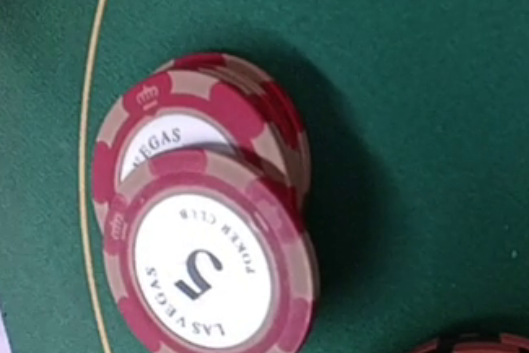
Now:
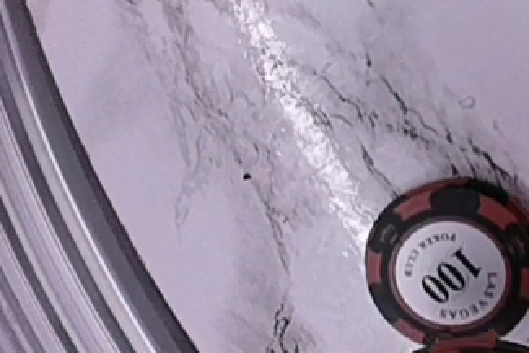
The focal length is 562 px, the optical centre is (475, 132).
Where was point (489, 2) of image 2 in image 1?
out of view
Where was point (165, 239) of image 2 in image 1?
out of view
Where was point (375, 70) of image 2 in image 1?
out of view
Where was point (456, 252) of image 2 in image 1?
out of view
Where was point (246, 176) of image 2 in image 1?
out of view
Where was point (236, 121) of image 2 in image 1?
out of view
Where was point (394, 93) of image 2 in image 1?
out of view
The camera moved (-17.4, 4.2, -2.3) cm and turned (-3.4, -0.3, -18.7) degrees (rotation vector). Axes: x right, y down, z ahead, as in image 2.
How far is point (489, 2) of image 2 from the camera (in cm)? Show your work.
In image 1: out of view, so can't triangulate
Estimated depth ≈ 13.2 cm
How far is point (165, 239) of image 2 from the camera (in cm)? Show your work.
In image 1: out of view, so can't triangulate
Estimated depth ≈ 14.4 cm
